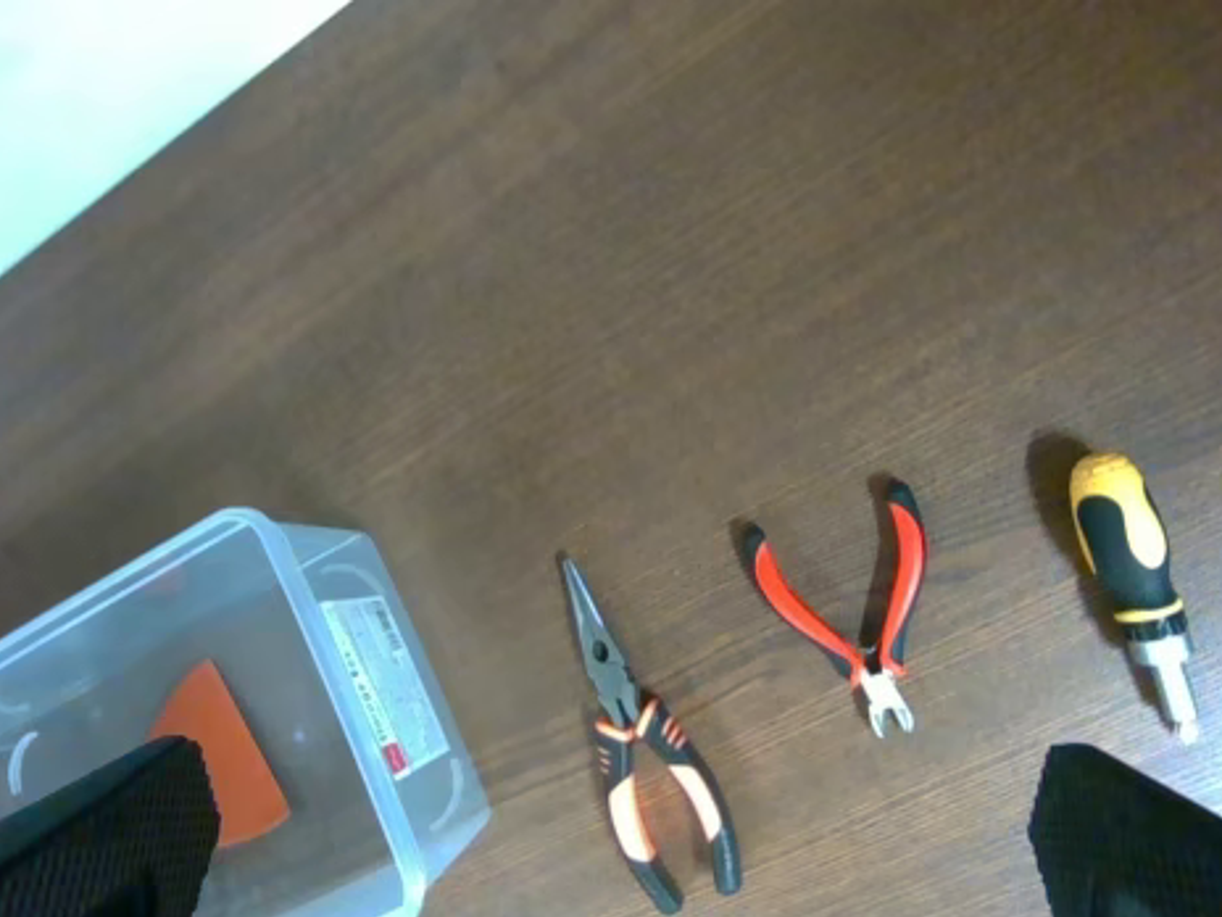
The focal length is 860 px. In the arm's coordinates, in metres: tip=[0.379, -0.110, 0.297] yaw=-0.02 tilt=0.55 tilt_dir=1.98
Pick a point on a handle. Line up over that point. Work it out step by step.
Handle: pixel (1117, 523)
Going straight down, the gripper lands at: (790, 595)
Error right in the picture ~ 0.127 m
Error up in the picture ~ 0.033 m
Picture right, in the arm's axes = (cos(yaw), sin(yaw)) = (cos(-0.02), sin(-0.02)) = (1.000, -0.020)
Picture up, in the arm's axes = (-sin(yaw), cos(yaw)) = (0.020, 1.000)
Move = error right * picture right + error up * picture up = 0.127 * (1.000, -0.020) + 0.033 * (0.020, 1.000) = (0.128, 0.030) m
New position = tip + move = (0.379, -0.110) + (0.128, 0.030) = (0.507, -0.080) m
Distance to move = sqrt(0.128**2 + 0.030**2) = 0.131 m
Lined up before the move (within 0.02 m)? 0.131 >= 0.02, so no
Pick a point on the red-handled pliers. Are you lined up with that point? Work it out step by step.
Red-handled pliers: pixel (873, 667)
Going straight down, the gripper lands at: (790, 595)
Error right in the picture ~ 0.036 m
Error up in the picture ~ -0.031 m
Picture right, in the arm's axes = (cos(yaw), sin(yaw)) = (cos(-0.02), sin(-0.02)) = (1.000, -0.020)
Picture up, in the arm's axes = (-sin(yaw), cos(yaw)) = (0.020, 1.000)
Move = error right * picture right + error up * picture up = 0.036 * (1.000, -0.020) + (-0.031) * (0.020, 1.000) = (0.035, -0.032) m
New position = tip + move = (0.379, -0.110) + (0.035, -0.032) = (0.414, -0.142) m
Distance to move = sqrt(0.035**2 + (-0.032)**2) = 0.047 m
Lined up (within 0.02 m)? 0.047 >= 0.02, so no
